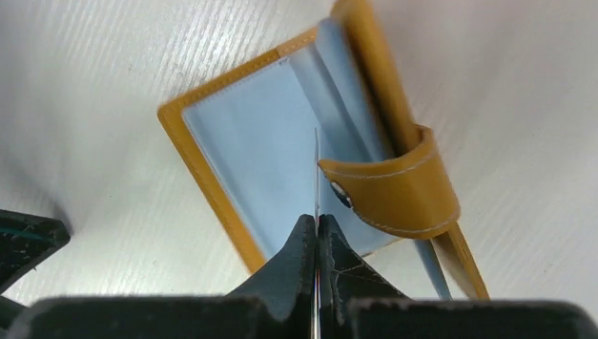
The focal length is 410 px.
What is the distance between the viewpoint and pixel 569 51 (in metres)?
0.166

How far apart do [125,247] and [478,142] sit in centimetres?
17.7

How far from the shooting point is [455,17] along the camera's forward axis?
0.167 m

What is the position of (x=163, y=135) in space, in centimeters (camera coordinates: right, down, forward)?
(-6.2, -1.6, 19.3)

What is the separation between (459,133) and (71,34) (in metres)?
0.176

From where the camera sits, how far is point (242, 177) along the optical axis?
0.188 meters

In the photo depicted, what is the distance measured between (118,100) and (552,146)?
195mm

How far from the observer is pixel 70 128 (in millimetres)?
197

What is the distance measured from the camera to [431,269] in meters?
0.188

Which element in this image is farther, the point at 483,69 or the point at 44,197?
the point at 44,197

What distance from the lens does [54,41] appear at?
187mm

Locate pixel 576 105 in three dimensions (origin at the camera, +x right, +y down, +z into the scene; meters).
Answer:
(0.120, -0.028, 0.170)

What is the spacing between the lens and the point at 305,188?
18.4 centimetres

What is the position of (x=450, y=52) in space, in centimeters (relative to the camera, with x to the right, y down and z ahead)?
(6.4, -4.9, 17.1)

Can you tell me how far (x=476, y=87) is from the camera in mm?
173

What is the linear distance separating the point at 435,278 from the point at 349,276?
119 mm

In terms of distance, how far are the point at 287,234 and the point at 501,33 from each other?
0.415 ft

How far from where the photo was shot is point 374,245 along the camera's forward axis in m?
0.186

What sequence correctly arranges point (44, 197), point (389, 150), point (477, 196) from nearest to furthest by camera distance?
point (389, 150) < point (477, 196) < point (44, 197)

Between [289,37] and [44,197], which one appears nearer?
[289,37]

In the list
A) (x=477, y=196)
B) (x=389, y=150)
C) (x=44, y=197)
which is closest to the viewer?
(x=389, y=150)

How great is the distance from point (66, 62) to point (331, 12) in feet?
0.392

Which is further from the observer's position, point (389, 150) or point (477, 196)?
point (477, 196)
